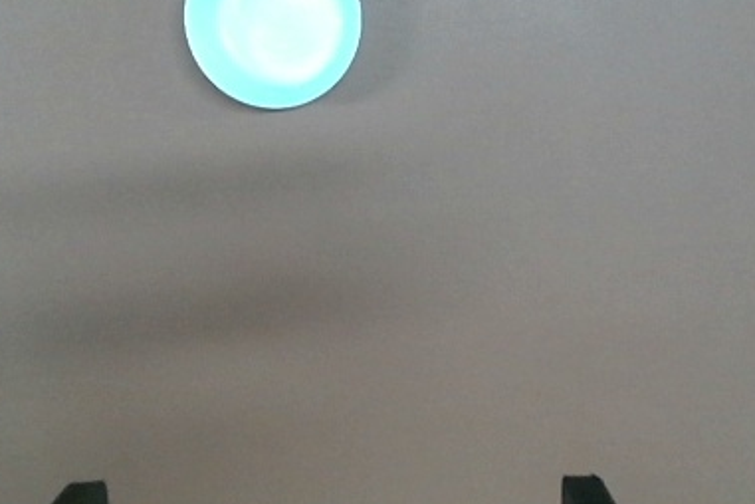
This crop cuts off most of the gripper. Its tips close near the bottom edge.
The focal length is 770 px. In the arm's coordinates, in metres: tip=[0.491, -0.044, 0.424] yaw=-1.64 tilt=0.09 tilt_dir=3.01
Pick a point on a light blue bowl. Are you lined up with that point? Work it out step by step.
Light blue bowl: at (274, 0)
Where the gripper would land: (370, 172)
Error right in the image ~ -0.065 m
Error up in the image ~ 0.127 m
Image right, in the arm's axes = (cos(yaw), sin(yaw)) = (cos(-1.64), sin(-1.64)) = (-0.069, -0.998)
Image up, in the arm's axes = (-sin(yaw), cos(yaw)) = (0.998, -0.069)
Move = error right * image right + error up * image up = -0.065 * (-0.069, -0.998) + 0.127 * (0.998, -0.069) = (0.131, 0.056) m
New position = tip + move = (0.491, -0.044) + (0.131, 0.056) = (0.622, 0.012) m
Length of the move = sqrt(0.131**2 + 0.056**2) = 0.142 m
Lined up (within 0.02 m)? 0.142 >= 0.02, so no
